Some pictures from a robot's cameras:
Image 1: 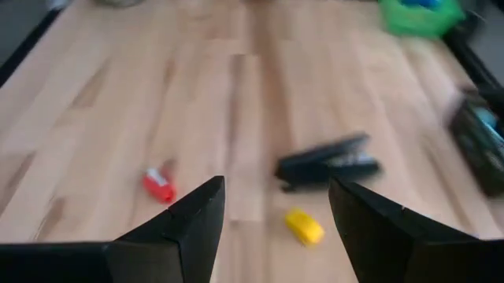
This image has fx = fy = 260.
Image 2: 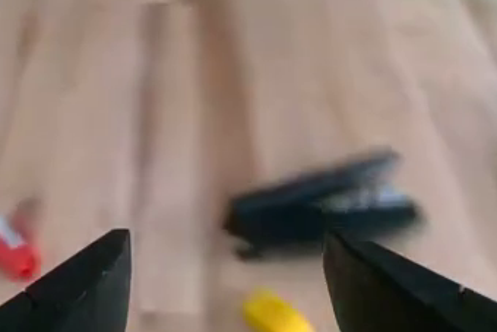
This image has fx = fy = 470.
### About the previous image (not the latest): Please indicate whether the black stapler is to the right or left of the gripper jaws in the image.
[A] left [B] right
B

